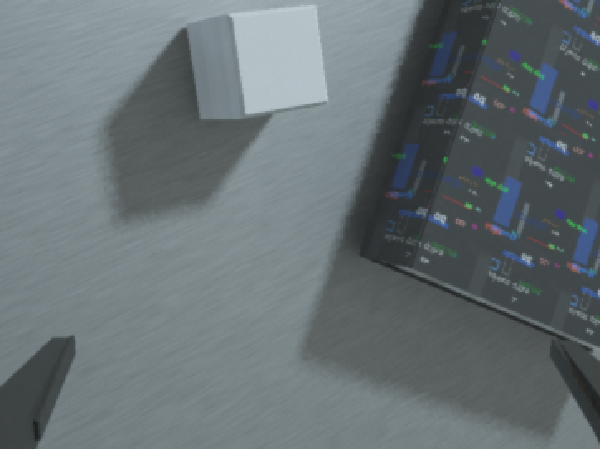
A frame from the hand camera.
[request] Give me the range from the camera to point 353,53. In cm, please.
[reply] 36.8 centimeters
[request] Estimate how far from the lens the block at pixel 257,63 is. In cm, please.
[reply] 30.4 centimeters
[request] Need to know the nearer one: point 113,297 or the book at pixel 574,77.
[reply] point 113,297
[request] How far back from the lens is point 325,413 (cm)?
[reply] 37.9 centimeters
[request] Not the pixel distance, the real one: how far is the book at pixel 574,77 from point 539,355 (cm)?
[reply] 13.9 centimeters
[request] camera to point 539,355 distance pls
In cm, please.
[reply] 44.3 centimeters
